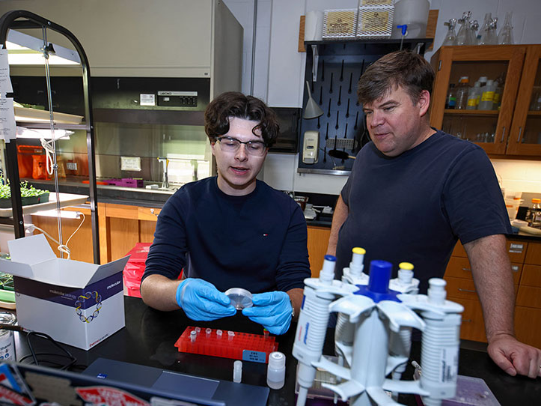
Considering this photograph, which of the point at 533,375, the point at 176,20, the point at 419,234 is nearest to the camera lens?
the point at 533,375

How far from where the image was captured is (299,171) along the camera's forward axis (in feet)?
9.42

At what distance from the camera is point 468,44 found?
94.9 inches

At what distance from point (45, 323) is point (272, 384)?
64 centimetres

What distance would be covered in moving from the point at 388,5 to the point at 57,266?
8.64ft

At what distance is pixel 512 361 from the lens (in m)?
0.80

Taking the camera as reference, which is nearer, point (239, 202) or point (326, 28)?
point (239, 202)

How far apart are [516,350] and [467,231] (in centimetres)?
37

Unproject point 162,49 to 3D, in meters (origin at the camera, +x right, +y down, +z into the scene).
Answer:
(-0.88, -1.25, 2.42)

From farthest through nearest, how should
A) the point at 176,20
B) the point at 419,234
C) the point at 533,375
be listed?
the point at 176,20
the point at 419,234
the point at 533,375

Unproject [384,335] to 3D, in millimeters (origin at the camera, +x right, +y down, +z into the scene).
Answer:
(169, 199, 461)

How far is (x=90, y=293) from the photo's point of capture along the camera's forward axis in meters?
0.78

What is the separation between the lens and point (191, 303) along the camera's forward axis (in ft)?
2.71

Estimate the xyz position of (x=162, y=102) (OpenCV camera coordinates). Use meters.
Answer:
(-0.91, -0.85, 2.51)

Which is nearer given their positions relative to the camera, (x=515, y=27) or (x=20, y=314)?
(x=20, y=314)

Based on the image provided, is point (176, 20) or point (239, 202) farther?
point (176, 20)

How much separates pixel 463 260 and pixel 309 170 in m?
1.41

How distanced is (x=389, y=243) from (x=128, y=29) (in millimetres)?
2589

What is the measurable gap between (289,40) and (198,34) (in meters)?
0.86

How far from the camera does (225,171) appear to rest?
3.77ft

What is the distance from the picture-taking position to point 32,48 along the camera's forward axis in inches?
50.5

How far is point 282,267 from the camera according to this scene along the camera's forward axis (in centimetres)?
115

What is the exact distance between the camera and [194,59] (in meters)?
2.38
